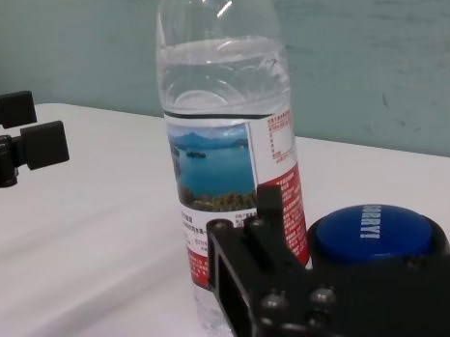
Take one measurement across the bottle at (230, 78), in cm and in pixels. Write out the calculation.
Real size ≈ 6.1 cm
Opposite edges: (159, 89), (287, 70)
Size in the image = √((287 - 159)² + (89 - 70)²) = 129 px
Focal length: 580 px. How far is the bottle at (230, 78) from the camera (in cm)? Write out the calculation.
Distance from the camera = focal length · real size / size in the image = 580 · 6.1 / 129 = 27.4 cm
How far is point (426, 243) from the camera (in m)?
0.313
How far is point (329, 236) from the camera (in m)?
0.330
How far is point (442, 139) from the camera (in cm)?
52.6
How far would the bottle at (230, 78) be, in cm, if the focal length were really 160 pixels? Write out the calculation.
Distance from the camera = focal length · real size / size in the image = 160 · 6.1 / 129 = 7.6 cm
